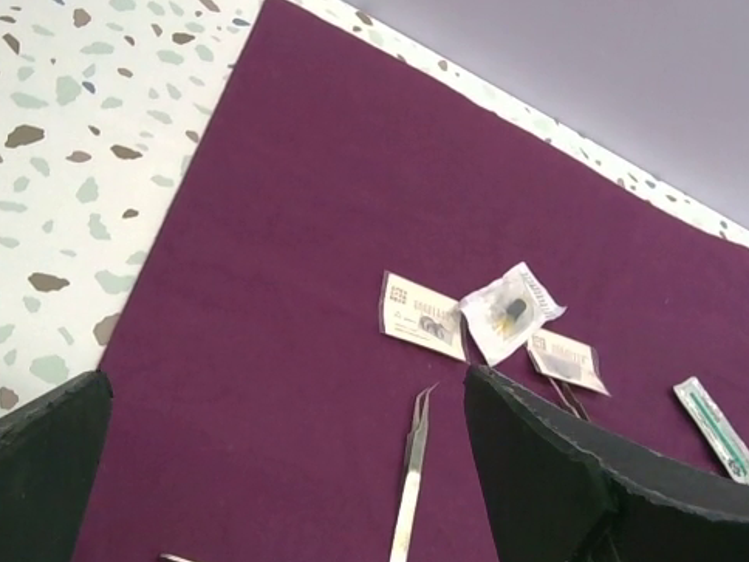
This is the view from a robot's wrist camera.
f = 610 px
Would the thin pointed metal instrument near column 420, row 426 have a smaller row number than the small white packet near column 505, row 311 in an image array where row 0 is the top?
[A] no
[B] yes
A
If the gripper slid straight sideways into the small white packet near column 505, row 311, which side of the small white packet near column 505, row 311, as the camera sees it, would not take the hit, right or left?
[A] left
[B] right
B
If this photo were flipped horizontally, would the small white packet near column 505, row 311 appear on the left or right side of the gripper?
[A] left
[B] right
A
